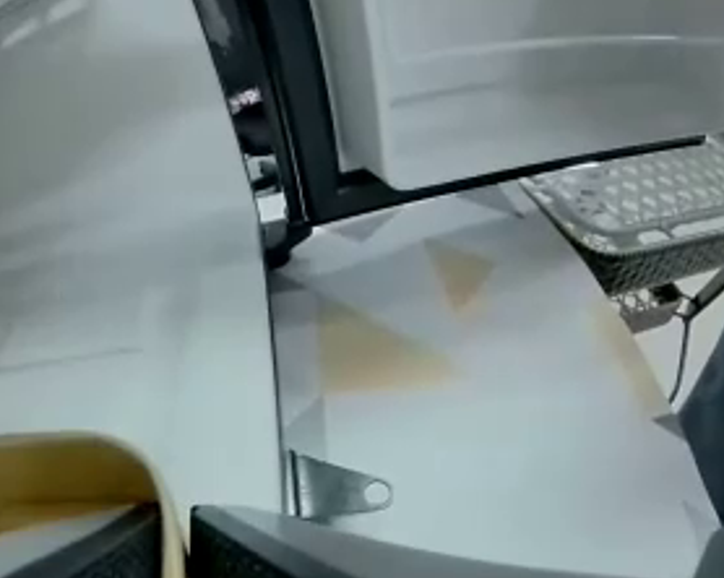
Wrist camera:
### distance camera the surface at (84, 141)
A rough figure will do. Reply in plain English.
The surface at (84, 141) has a depth from the camera of 18 centimeters.

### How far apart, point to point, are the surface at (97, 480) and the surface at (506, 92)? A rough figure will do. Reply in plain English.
A straight line from the surface at (97, 480) to the surface at (506, 92) would be 28 centimeters long.

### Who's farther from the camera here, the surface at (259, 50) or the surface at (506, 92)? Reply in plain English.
Depth comparison of the surface at (259, 50) and the surface at (506, 92): the farther is the surface at (506, 92).

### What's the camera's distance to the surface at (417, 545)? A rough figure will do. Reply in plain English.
From where the picture was taken, the surface at (417, 545) is about 16 centimeters away.

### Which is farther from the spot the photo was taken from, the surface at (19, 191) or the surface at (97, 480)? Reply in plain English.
Of the surface at (19, 191) and the surface at (97, 480), the camera is farther from the surface at (19, 191).

